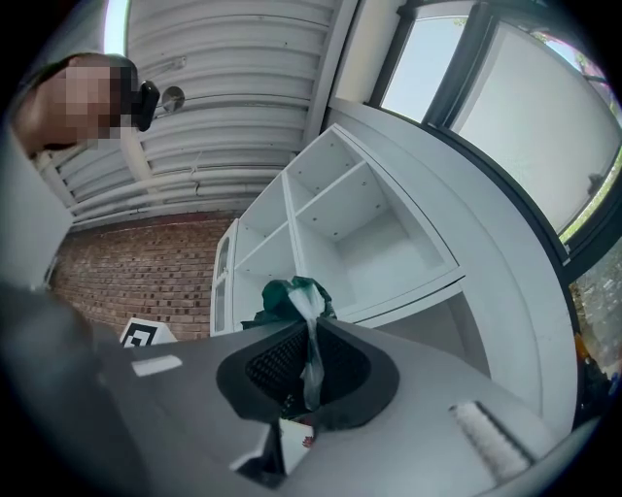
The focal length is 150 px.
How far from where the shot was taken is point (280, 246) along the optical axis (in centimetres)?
54.2

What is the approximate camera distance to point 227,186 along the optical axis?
1231mm

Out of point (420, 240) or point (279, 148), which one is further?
point (279, 148)

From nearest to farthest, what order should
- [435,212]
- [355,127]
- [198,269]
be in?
1. [435,212]
2. [355,127]
3. [198,269]

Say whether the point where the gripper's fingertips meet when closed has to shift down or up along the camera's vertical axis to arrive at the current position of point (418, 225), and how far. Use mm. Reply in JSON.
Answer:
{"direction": "up", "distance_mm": 90}

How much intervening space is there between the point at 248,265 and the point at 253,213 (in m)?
0.314

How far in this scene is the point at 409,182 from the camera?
429 mm

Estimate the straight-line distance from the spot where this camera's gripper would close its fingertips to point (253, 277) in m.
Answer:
0.654

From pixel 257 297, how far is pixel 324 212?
0.504 metres

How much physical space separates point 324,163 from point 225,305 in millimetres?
755

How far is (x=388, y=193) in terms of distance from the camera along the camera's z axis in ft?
1.099

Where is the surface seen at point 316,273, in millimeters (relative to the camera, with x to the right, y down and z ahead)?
(11, 69, 367)

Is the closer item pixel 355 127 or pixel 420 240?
pixel 420 240

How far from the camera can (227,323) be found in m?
0.504

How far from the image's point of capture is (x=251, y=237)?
81.6cm

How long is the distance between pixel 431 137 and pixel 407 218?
31.8 centimetres

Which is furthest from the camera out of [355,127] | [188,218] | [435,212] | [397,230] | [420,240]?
[188,218]

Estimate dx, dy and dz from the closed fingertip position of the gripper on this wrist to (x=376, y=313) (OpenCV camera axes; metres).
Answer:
(0.112, 0.056, 0.109)

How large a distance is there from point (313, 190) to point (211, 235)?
1116 millimetres

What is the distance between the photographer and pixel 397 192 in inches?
9.91

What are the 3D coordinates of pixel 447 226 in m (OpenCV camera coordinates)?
(0.378, -0.054, 0.323)

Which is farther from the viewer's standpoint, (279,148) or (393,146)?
(279,148)

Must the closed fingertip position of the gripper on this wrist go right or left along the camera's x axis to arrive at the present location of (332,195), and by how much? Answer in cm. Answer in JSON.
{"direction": "right", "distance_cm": 6.5}

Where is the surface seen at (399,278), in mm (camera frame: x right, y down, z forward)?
(269, 98, 405)

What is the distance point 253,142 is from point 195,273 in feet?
4.455

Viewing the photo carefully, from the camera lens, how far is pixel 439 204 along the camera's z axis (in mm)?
339

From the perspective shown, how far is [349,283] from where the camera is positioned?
49.8 centimetres
